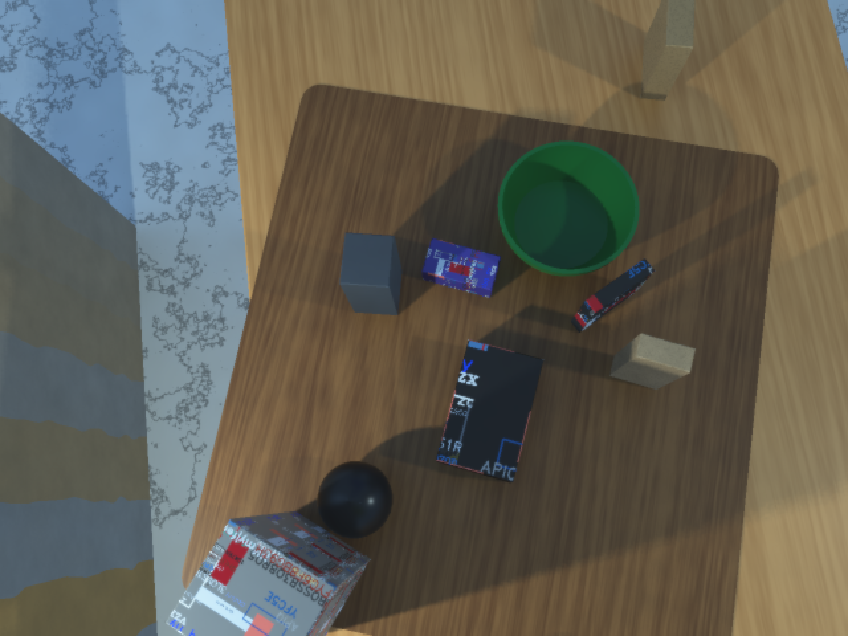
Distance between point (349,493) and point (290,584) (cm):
13.6
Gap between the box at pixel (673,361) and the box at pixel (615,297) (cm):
3.1
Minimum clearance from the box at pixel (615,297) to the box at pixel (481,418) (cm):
4.4
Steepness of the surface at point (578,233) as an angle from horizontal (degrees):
0
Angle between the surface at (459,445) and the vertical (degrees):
90
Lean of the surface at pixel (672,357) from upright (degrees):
90
